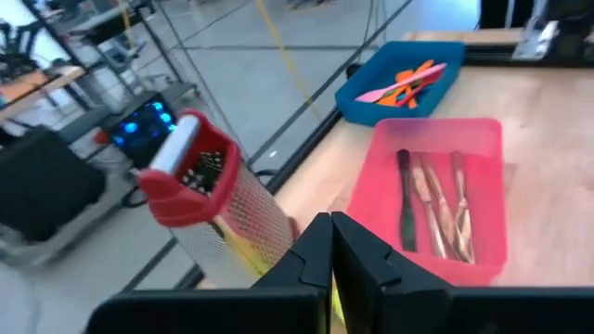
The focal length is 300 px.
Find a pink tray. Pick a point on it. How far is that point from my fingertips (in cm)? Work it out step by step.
Where the fingertips would meet: at (327, 222), depth: about 11.0 cm
Pink tray: at (436, 137), depth: about 50.9 cm
Forward = object depth - fingertip depth = 50.9 - 11.0 = 39.9 cm
Right of the fingertips: about 22.3 cm
Down from the fingertips: about -7.5 cm
Distance = sqrt(forward^2 + right^2 + down^2) = sqrt(39.9^2 + 22.3^2 + (-7.5)^2) = 46.3 cm
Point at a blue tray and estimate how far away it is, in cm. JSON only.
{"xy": [401, 56], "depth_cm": 74.2}
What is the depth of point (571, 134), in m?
0.47
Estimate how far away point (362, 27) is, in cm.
325.3
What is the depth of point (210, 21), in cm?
500.0
